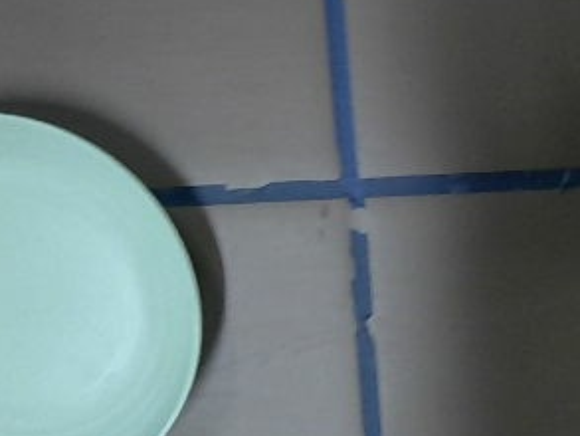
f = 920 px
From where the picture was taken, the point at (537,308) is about 456 mm away.
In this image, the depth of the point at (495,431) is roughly 470 mm.
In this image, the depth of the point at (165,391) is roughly 474 mm.
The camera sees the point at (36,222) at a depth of 482 mm.
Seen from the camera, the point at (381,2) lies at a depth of 443 mm.
